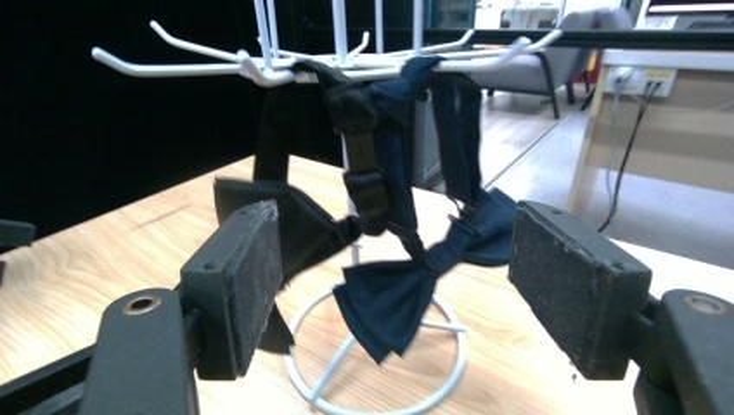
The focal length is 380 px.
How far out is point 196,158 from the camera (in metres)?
1.211

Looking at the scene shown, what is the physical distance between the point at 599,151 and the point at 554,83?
6.086 feet

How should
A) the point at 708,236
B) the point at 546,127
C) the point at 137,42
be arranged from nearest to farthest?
the point at 137,42, the point at 708,236, the point at 546,127

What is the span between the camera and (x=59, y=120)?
0.886 metres

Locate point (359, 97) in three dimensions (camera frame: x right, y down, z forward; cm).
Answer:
(-0.3, -4.1, 14.0)

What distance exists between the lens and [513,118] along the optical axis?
9.538 ft

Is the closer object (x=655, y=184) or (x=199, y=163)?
(x=199, y=163)

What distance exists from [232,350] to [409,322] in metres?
0.130

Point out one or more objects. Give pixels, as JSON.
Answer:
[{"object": "bow tie", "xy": [407, 286]}]

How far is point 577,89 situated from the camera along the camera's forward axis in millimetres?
3465

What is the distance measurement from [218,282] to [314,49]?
143.7cm

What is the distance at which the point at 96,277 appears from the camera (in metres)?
0.372

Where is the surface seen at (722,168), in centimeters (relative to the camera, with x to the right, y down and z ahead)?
(105.5, -11.4, 110.7)

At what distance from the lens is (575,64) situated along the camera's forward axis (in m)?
3.006

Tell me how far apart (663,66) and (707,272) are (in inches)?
40.34

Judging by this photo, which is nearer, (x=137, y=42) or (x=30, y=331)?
(x=30, y=331)

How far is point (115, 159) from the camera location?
1.010 metres

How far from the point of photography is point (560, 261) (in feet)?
0.261
